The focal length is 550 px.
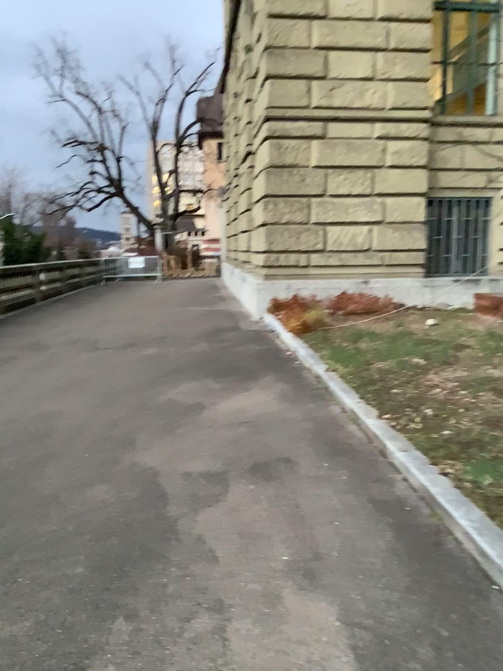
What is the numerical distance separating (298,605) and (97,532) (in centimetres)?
110

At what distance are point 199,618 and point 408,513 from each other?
130 cm

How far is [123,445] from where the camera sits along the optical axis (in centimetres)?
389

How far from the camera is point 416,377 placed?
493cm

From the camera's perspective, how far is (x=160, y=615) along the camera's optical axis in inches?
85.4

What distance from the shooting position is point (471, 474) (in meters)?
3.10

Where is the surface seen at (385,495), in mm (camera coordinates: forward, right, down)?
(3119, 758, 941)

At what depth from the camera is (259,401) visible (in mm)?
4812

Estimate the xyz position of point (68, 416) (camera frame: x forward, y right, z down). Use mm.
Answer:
(4508, -1482, 720)

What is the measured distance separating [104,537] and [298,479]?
1.18 meters

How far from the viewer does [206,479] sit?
3.34 meters

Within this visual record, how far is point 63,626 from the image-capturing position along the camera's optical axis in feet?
6.93

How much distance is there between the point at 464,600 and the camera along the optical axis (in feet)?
7.32

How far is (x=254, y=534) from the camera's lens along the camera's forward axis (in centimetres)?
272

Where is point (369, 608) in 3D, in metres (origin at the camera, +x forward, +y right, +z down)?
(2.19, 0.47, 1.10)

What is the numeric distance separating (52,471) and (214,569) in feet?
4.93
